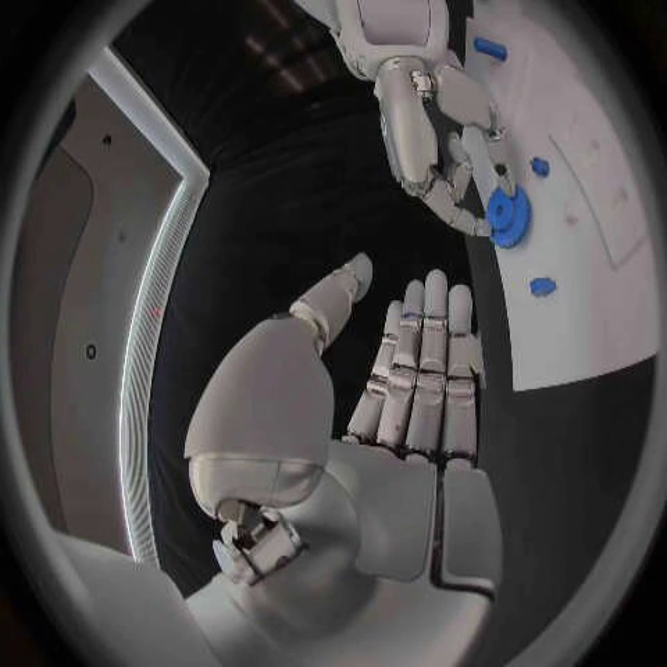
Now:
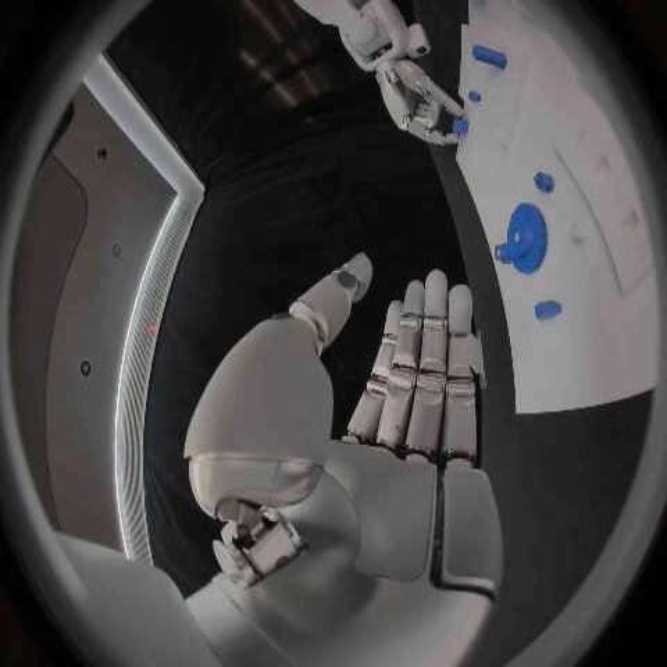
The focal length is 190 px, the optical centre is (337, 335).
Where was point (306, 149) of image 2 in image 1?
[311, 136]
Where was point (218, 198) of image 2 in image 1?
[224, 183]
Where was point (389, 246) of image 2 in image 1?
[394, 233]
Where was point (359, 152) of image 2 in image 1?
[364, 139]
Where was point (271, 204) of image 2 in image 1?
[276, 190]
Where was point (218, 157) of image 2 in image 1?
[223, 144]
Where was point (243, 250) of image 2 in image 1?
[248, 236]
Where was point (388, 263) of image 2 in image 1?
[392, 249]
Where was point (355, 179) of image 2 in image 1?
[360, 167]
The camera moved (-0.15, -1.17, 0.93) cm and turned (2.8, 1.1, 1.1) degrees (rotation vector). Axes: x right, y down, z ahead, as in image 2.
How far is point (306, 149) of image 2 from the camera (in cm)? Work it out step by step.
Match in image 1: (311, 136)
Lens distortion: too large to triangulate
Depth ≈ 97.1 cm
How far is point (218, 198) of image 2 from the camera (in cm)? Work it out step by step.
Match in image 1: (224, 183)
Lens distortion: too large to triangulate
Depth ≈ 117.7 cm
